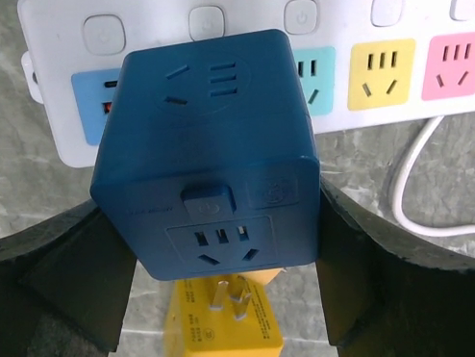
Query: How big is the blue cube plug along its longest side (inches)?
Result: 3.1 inches
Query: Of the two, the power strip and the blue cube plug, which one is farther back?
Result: The power strip
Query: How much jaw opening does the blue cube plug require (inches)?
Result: 2.2 inches
